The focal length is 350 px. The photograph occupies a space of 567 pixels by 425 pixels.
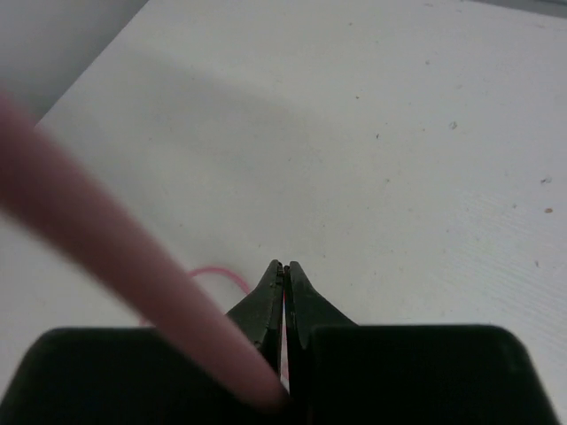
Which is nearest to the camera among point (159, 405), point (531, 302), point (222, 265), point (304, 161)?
point (159, 405)

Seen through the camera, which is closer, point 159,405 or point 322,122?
point 159,405

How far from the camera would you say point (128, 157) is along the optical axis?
39.8 centimetres

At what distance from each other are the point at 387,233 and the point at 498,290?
9.4 centimetres

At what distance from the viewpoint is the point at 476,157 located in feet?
1.016

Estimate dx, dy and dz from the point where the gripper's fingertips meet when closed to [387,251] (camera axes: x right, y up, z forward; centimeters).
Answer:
(9.0, -0.8, 14.6)

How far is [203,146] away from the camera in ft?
1.251

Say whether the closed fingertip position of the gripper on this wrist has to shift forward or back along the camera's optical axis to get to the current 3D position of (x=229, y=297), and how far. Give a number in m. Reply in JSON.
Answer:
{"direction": "forward", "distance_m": 0.159}

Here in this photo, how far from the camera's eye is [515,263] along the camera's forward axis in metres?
0.269

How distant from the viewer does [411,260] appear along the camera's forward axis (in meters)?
0.287

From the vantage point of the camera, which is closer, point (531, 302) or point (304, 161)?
point (531, 302)

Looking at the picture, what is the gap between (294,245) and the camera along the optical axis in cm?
31.4

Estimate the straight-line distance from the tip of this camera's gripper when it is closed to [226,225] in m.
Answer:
0.196

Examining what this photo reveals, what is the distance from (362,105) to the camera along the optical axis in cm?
35.7

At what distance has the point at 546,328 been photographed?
24.8cm

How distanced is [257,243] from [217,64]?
241 millimetres

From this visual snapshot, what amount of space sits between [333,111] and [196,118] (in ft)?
0.514

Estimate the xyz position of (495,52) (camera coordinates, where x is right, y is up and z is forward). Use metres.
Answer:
(0.214, 0.163, 0.347)

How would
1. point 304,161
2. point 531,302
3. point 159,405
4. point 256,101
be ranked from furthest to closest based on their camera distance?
point 256,101 > point 304,161 > point 531,302 > point 159,405

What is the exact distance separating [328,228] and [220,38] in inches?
11.66

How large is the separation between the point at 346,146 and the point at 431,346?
0.324 meters

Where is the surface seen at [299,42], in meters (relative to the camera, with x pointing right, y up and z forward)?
(0.019, 0.202, 0.410)

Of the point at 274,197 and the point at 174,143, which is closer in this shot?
the point at 274,197

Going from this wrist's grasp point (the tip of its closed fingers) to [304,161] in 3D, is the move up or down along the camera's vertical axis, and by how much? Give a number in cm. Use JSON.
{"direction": "up", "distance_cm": 7.5}

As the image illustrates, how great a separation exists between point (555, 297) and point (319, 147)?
0.231 m

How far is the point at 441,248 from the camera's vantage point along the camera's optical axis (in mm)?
286

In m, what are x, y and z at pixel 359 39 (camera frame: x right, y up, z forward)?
(0.086, 0.198, 0.392)
